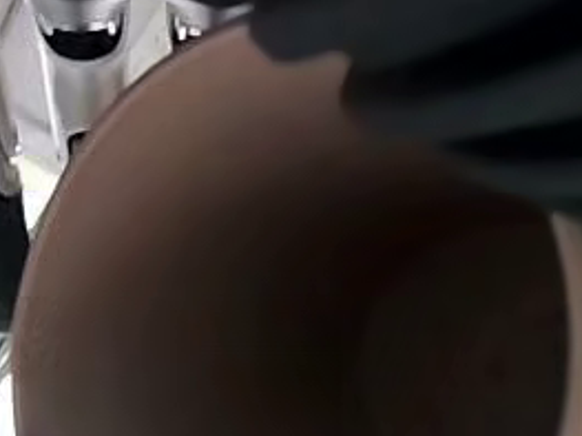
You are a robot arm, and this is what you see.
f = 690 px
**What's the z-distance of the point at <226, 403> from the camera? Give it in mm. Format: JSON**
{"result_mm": 129}

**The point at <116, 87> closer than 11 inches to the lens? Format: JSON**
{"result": true}

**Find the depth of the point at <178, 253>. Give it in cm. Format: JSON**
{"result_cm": 11.9}

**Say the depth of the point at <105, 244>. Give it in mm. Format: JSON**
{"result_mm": 110}

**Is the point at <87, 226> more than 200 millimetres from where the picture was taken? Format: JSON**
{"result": false}

